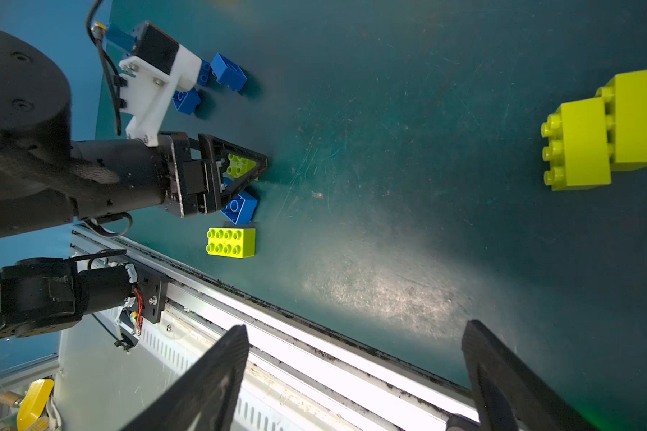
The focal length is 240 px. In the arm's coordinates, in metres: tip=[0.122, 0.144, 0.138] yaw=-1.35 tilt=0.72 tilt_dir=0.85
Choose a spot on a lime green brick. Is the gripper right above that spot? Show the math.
Lime green brick: pixel (231, 243)
Where the gripper would land: (412, 275)
Error right in the image ≈ -0.206 m
Error up in the image ≈ 0.021 m
Image right, in the arm's axes = (cos(yaw), sin(yaw)) = (cos(-1.35), sin(-1.35)) = (0.219, -0.976)
Image up, in the arm's axes = (-sin(yaw), cos(yaw)) = (0.976, 0.219)
Move = error right * image right + error up * image up = -0.206 * (0.219, -0.976) + 0.021 * (0.976, 0.219) = (-0.025, 0.206) m
Target = tip + move = (0.122, 0.144) + (-0.025, 0.206) = (0.097, 0.350) m
Length of the move = sqrt((-0.025)^2 + 0.206^2) = 0.208 m
Lined up (within 0.02 m)? 0.208 >= 0.02, so no
